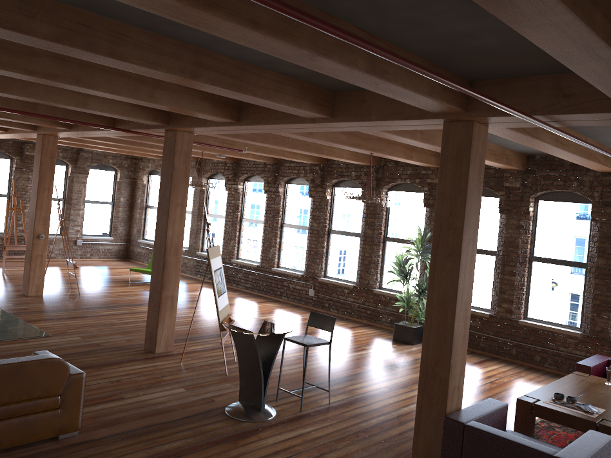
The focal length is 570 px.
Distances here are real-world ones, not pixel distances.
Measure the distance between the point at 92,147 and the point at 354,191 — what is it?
8.75 m

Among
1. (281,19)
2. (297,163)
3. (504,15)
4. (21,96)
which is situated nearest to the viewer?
(504,15)

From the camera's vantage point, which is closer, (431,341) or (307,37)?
(307,37)

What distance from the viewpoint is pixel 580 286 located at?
29.0 ft

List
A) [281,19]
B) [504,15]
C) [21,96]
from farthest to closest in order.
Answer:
[21,96], [281,19], [504,15]

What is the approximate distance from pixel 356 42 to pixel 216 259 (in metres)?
5.27

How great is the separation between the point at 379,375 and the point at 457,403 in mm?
2923

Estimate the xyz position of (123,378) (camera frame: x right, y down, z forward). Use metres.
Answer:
(-2.13, 1.75, 6.81)

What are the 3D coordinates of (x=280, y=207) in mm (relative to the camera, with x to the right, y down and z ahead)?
(-593, -514, 13305)

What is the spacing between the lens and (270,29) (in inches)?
120

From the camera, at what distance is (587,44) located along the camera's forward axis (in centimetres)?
266

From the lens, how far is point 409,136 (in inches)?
264

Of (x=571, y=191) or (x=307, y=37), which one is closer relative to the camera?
(x=307, y=37)

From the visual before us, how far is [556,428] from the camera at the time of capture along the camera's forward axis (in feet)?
21.1

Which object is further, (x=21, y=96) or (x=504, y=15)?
(x=21, y=96)

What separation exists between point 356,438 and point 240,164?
9482 millimetres

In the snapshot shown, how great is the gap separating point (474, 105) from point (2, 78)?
494 centimetres

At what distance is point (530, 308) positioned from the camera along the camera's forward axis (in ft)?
30.8

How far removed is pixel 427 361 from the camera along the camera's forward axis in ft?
16.5

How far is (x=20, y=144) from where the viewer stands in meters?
15.1

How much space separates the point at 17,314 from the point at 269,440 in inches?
235

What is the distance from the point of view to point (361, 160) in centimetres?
1081

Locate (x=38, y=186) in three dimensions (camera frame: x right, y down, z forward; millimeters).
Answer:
(-5037, -808, 10844)
